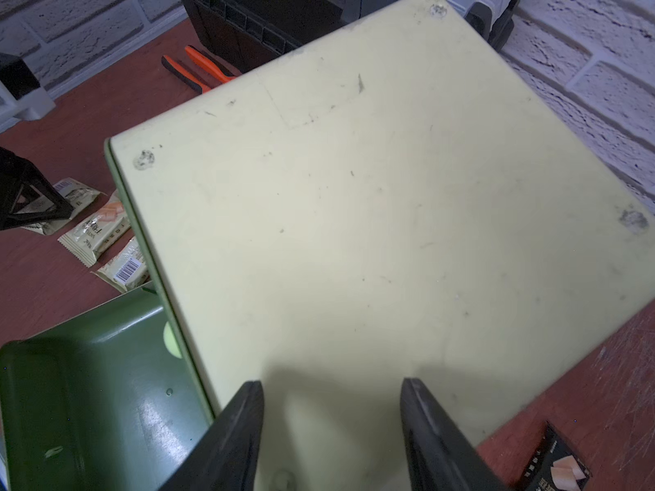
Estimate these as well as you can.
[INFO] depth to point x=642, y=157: 13.7 in.
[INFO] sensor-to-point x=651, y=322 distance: 12.9 in.
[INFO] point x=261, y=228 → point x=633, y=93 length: 18.5 in.
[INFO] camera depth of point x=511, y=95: 5.4 in.
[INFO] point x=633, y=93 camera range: 12.4 in.
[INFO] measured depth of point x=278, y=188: 4.9 in.
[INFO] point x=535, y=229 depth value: 4.6 in.
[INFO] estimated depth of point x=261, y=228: 4.7 in.
